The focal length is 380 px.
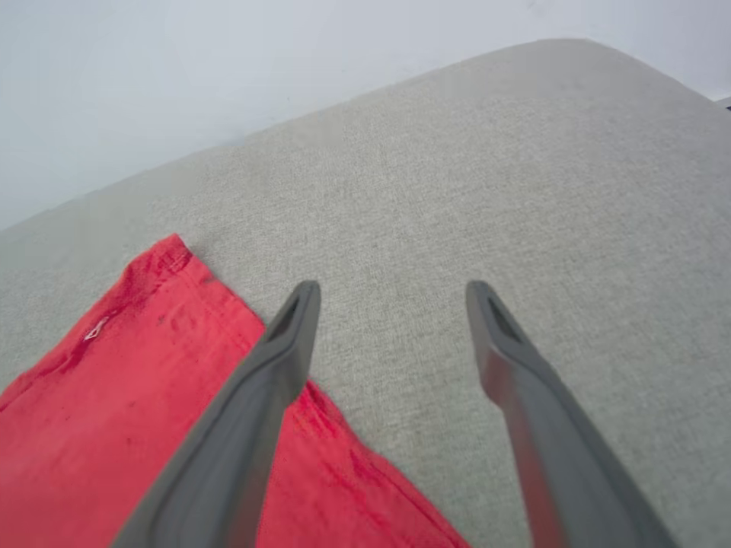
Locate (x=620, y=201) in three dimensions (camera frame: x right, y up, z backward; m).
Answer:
(0.148, 0.042, -0.206)

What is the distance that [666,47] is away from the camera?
54.2 cm

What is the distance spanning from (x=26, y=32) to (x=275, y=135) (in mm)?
389

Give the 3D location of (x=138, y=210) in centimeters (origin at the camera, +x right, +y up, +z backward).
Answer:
(-21.8, 6.2, -36.9)

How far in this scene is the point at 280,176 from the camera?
0.326 meters

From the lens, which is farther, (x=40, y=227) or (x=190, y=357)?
(x=40, y=227)

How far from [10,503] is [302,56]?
0.549 m

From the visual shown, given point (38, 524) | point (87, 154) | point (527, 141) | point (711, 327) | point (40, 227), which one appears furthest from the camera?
point (87, 154)

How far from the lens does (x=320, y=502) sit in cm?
15.5

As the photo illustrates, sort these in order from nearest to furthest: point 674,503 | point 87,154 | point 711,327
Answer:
1. point 674,503
2. point 711,327
3. point 87,154

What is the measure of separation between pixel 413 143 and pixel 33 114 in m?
0.592

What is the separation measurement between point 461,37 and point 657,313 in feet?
1.663

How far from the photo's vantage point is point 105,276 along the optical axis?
303 mm

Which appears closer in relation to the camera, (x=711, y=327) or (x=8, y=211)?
(x=711, y=327)

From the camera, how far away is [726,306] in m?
0.153

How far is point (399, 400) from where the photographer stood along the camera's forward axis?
0.569 ft

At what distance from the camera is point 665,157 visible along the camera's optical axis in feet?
0.715

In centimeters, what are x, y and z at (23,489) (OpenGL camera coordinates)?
(-18.2, -11.5, -19.9)

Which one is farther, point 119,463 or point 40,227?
point 40,227

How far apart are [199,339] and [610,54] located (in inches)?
16.13

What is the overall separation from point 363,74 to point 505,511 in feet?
1.853

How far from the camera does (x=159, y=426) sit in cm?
19.8

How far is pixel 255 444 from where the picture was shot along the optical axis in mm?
66
